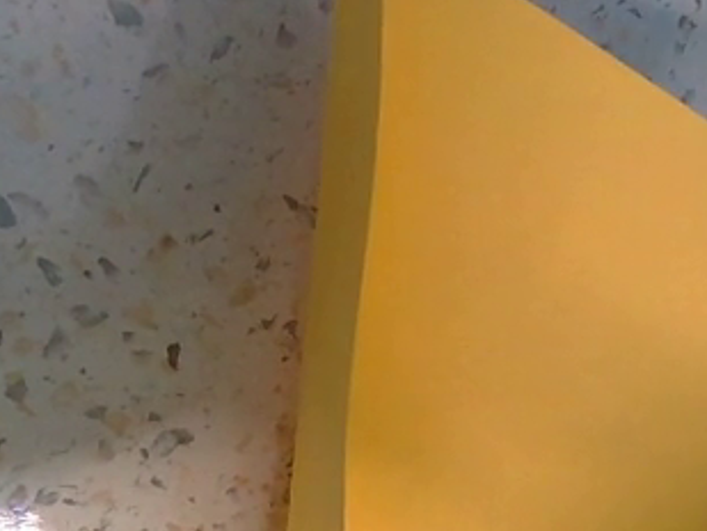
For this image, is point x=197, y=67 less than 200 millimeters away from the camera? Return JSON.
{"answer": true}

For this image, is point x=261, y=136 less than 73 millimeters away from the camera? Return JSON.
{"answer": false}

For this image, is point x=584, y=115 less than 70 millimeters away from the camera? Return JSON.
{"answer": false}

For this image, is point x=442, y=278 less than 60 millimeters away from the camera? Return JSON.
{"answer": false}

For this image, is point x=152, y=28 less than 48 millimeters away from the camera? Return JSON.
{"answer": false}

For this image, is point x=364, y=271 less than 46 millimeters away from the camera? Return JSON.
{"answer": false}

